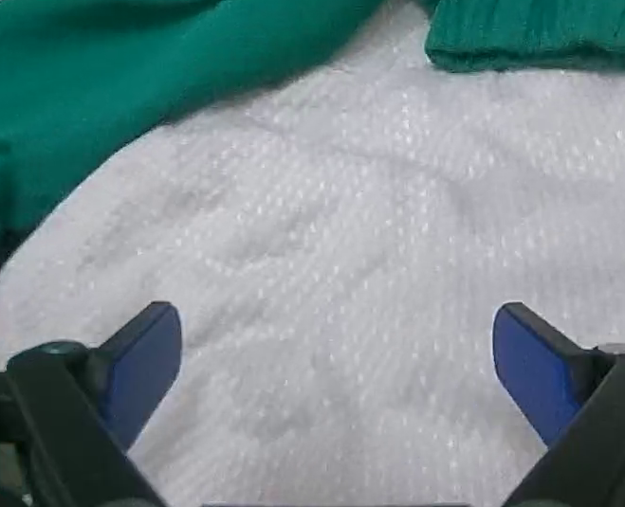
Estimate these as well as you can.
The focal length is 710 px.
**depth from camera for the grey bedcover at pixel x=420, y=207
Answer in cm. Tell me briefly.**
About 23.0 cm.

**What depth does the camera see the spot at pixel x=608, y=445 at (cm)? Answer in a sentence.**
It's 7.1 cm away.

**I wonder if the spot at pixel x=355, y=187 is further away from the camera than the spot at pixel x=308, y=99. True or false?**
False

